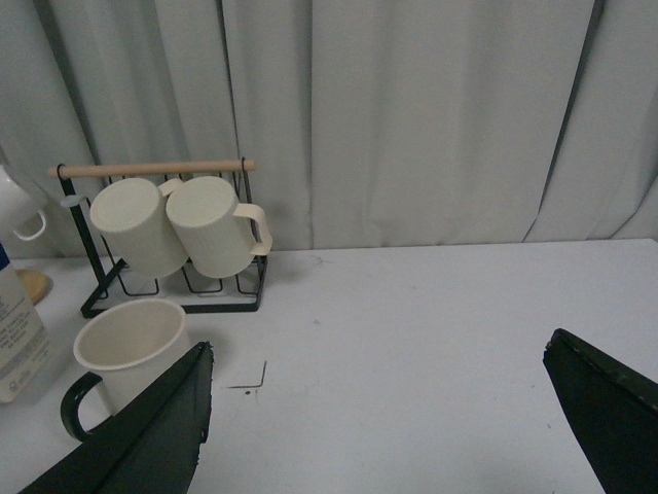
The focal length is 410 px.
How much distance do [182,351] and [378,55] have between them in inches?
15.17

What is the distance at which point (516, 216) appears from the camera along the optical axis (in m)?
0.622

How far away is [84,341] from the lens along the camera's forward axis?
1.177 feet

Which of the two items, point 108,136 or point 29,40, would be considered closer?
point 29,40

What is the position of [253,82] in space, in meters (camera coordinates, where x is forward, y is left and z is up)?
(0.479, 0.090, 0.199)

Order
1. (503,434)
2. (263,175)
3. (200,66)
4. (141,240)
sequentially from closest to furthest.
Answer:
1. (503,434)
2. (141,240)
3. (200,66)
4. (263,175)

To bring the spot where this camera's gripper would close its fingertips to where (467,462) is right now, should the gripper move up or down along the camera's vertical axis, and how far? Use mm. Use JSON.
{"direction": "down", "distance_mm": 157}

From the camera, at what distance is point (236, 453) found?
0.357 meters

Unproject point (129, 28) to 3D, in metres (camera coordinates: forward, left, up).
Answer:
(0.447, 0.221, 0.246)

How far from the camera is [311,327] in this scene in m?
0.498

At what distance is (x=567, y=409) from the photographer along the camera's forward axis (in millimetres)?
93

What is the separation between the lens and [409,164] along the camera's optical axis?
0.560m

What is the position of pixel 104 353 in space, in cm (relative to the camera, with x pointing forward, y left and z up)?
(38.1, 21.1, -9.5)

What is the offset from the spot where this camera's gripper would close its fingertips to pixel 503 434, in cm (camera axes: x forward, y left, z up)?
(26.6, -14.9, -14.3)

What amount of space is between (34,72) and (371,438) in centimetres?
54.2

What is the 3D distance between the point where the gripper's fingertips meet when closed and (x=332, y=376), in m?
0.348

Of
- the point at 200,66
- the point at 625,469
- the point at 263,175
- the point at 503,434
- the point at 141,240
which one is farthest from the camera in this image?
the point at 263,175

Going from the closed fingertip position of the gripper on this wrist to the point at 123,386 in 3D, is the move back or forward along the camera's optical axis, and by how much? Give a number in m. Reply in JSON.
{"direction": "forward", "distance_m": 0.237}

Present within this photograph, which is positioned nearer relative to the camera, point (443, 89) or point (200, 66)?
point (200, 66)

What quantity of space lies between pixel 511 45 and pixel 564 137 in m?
0.150

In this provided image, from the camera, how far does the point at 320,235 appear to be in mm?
634

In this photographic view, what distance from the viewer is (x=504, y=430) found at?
0.371 m

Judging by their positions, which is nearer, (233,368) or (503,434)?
(503,434)

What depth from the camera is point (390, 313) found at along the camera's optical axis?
518 mm

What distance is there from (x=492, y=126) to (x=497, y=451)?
38.6cm

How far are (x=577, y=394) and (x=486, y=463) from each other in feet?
1.004

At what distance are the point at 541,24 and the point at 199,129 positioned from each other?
419mm
